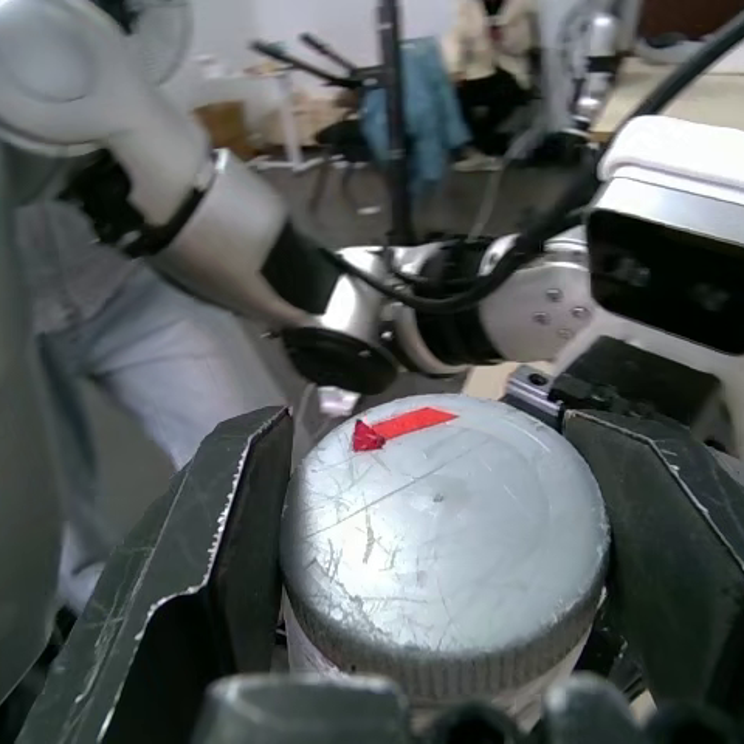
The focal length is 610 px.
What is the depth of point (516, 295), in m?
0.284
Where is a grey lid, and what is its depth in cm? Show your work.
Position in the image: (445, 551)
Endpoints: (281, 547), (606, 547)
Size in pixels = 606 - 281 = 325 px
True size ~ 4.2 cm
Distance = focal length * true size / size in pixels = 610 * 4.2 / 325 = 7.9 cm
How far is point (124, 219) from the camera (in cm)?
27.4
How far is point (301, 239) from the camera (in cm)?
32.4
